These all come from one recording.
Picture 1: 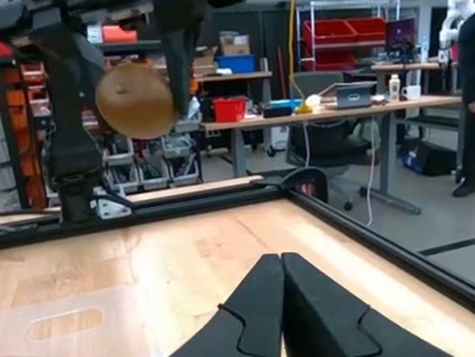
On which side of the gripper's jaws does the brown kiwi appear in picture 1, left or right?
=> Left.
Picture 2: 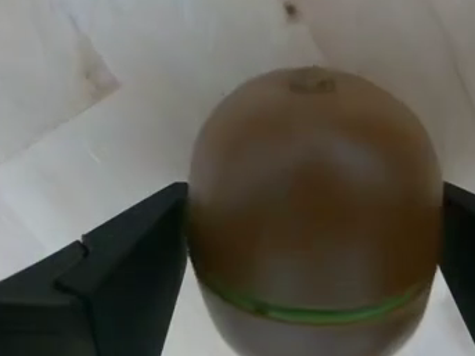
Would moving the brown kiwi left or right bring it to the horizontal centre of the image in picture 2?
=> Left.
